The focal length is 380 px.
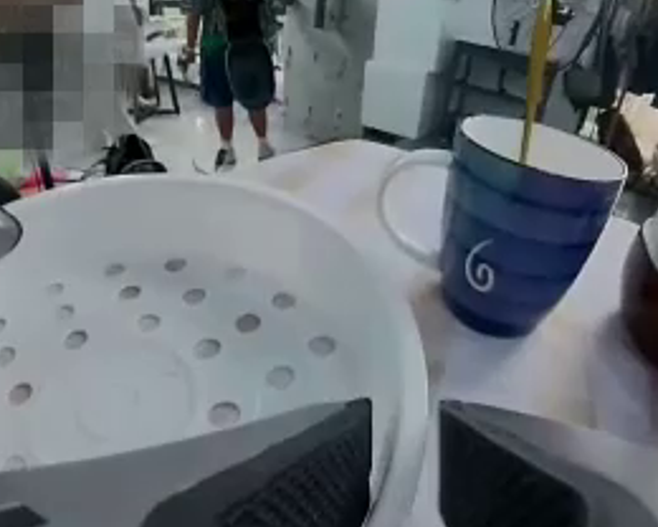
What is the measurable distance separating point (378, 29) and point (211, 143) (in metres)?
1.603

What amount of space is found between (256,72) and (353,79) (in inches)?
35.28

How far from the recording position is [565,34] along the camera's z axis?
6.285 feet

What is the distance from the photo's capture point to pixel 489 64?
227.7 cm

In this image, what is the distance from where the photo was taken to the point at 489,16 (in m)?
2.203

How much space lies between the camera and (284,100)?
3.173 meters

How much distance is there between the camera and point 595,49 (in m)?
1.816

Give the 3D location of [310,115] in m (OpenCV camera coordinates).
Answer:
(-0.186, -1.239, 3.091)

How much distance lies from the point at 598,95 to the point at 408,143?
4.257 ft

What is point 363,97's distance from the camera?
2.630 metres

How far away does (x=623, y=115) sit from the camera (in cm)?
188.4

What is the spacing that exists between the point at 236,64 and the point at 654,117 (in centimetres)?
265.4

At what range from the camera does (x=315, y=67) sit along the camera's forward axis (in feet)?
9.307

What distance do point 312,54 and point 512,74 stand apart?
1564 mm

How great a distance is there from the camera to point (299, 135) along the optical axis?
3087 millimetres

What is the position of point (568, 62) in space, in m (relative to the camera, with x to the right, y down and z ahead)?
(1.545, -1.323, 1.976)

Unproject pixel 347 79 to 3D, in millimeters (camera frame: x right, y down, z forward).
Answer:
(112, -1402, 2726)
